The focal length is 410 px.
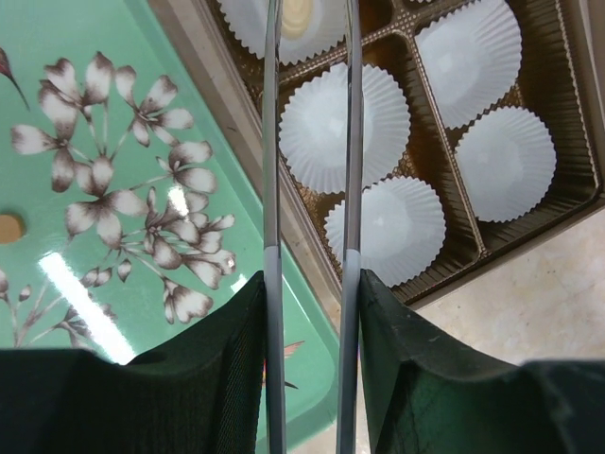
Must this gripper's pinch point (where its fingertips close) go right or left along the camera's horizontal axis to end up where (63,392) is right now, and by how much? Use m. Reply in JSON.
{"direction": "left", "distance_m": 0.023}

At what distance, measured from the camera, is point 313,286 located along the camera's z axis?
0.297m

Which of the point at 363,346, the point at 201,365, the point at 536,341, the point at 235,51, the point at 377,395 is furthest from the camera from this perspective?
the point at 536,341

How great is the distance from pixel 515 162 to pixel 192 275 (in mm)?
249

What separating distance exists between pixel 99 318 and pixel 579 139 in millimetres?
341

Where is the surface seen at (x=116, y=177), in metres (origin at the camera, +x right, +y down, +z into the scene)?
(-0.115, -0.031, 0.256)

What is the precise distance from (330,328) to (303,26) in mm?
202

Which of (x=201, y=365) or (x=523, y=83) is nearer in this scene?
(x=201, y=365)

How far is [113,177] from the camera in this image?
25.6 centimetres

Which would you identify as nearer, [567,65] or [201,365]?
[201,365]

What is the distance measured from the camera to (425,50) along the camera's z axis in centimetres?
26.7

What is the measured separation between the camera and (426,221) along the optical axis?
280 mm

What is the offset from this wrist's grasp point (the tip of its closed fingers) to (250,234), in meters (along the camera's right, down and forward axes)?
(-0.040, -0.014, 0.131)

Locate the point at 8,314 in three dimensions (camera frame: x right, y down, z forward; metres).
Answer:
(-0.186, 0.055, 0.261)

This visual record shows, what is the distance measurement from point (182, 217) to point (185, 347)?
199 mm

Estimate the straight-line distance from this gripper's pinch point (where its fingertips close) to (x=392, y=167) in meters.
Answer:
0.140

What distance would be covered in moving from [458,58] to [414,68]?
0.219ft

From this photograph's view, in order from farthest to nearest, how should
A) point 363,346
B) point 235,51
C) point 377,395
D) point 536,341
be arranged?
1. point 536,341
2. point 235,51
3. point 363,346
4. point 377,395

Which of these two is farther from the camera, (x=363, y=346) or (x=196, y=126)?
(x=196, y=126)

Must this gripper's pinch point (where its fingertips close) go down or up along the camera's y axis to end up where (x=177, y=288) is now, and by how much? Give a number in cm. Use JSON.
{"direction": "down", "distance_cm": 2.2}

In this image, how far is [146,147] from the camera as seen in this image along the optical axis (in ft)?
0.839

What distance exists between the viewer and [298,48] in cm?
25.0

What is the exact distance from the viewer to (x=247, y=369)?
92 mm

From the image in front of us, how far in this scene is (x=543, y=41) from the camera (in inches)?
10.02

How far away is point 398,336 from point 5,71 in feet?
0.863

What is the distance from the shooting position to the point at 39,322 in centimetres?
26.6

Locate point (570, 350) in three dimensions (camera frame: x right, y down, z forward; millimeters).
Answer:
(245, 113, 364)
